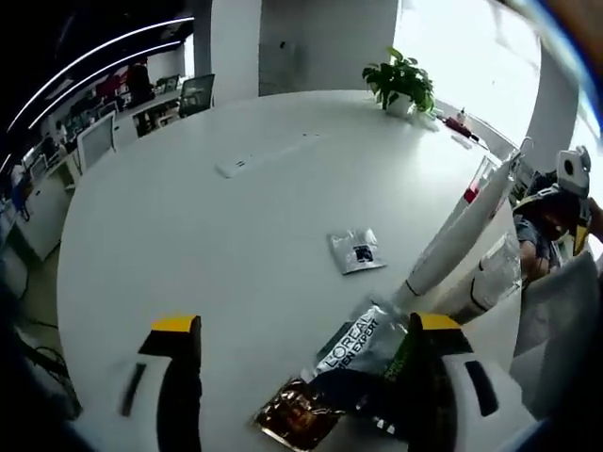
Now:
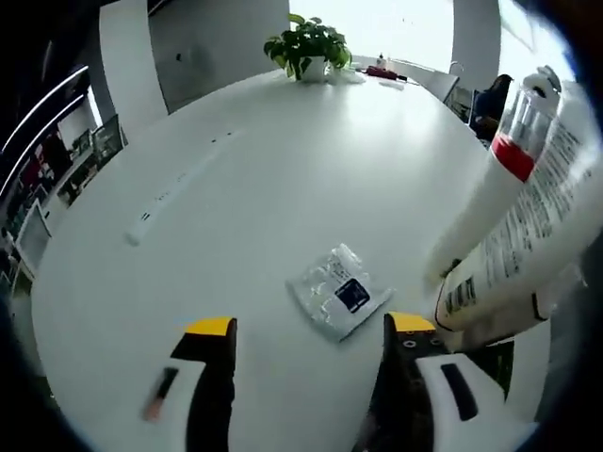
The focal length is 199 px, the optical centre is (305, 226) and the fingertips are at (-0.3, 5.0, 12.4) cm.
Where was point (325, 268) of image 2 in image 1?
[352, 233]
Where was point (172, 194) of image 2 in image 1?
[263, 159]
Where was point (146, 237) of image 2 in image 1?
[237, 177]
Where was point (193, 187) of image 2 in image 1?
[282, 161]
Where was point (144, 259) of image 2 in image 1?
[232, 188]
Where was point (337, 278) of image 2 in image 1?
[358, 241]
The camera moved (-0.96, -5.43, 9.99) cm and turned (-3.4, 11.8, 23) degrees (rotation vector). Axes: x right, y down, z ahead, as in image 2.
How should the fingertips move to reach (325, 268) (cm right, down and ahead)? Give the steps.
Match in image 1: (352, 233)
Lens distortion: small
With the camera's turn undone = (352, 233) rotated by (3.4, -11.8, -23) degrees = (308, 211)
Parallax in y = 211 - 268 = -57 px
Pixels from centre = 211 - 226 = -15 px
Depth = (focal length * move down - pixels from centre * move ahead) / parallax = (199 * (-5.43) - (-15) * 9.99) / (-57) = (-1080.57 - (-149.85)) / (-57) = -930.72 / (-57) = 16.3 cm
Right of the camera = (x - centre x) * depth / focal length = (325 - 305) * 16.3 / 199 = 1.6 cm
Down from the camera = (y - centre y) * depth / focal length = (268 - 226) * 16.3 / 199 = 3.4 cm
Offset = (right, down, depth) - fingertips = (1.6, 3.4, 16.3) - (-0.3, 5.0, 12.4) = (1.9, -1.6, 3.9) cm
Would closing now pinch that exact spot? no
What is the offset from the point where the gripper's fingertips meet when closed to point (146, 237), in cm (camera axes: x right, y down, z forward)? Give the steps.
Match in image 1: (237, 177)
Lens distortion: too large to triangulate
Depth by eye ≈ 19.3 cm
Right of the camera ≈ -20.1 cm
Down from the camera ≈ 1.4 cm
Offset = (right, down, depth) - fingertips = (-20.1, 1.4, 19.3) - (-0.3, 5.0, 12.4) = (-19.8, -3.6, 6.9) cm
Would closing now pinch that exact spot? no
